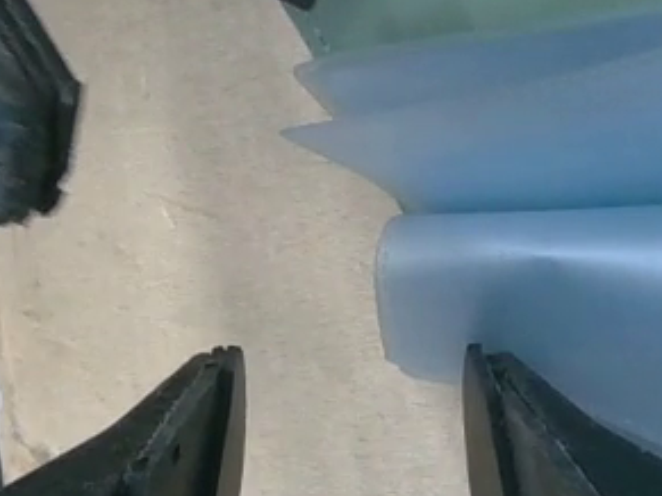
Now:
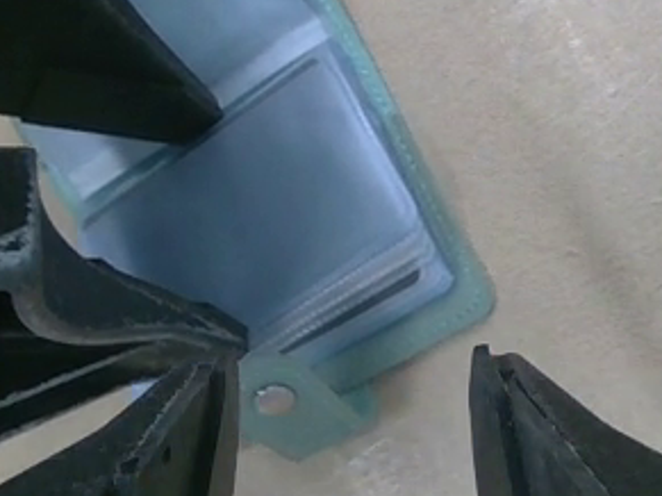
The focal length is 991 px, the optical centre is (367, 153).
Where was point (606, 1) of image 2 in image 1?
out of view
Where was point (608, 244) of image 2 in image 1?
out of view
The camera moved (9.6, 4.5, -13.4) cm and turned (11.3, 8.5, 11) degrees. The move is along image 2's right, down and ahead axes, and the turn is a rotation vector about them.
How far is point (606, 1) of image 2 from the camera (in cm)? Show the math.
Same point in image 1: out of view, so can't triangulate
Depth ≈ 24.9 cm
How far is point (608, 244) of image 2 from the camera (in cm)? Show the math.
Same point in image 1: out of view, so can't triangulate
Depth ≈ 24.0 cm
